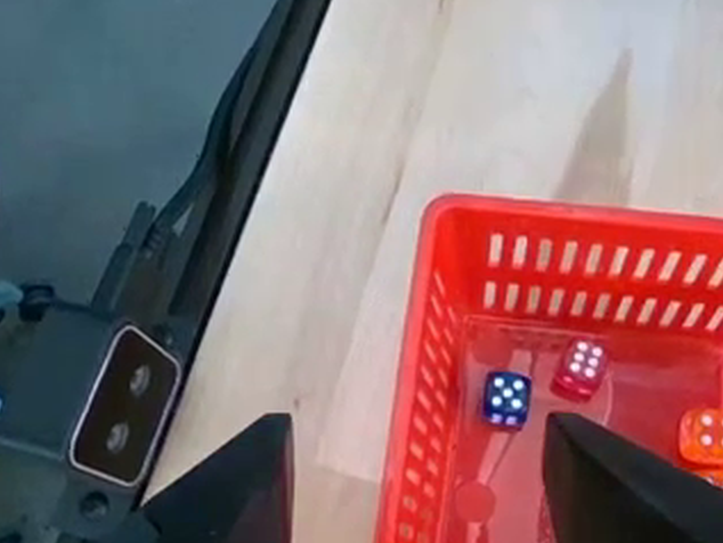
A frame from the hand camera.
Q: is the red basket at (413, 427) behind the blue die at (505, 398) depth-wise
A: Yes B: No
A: B
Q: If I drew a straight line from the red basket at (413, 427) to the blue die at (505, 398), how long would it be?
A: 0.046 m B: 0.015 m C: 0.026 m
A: A
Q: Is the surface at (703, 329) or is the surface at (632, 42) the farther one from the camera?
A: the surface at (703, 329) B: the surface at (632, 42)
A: B
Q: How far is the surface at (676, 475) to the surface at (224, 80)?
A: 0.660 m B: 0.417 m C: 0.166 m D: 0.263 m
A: D
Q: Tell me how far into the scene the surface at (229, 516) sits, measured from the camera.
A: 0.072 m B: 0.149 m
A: A
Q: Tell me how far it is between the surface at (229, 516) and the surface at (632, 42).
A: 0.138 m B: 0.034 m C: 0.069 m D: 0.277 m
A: D
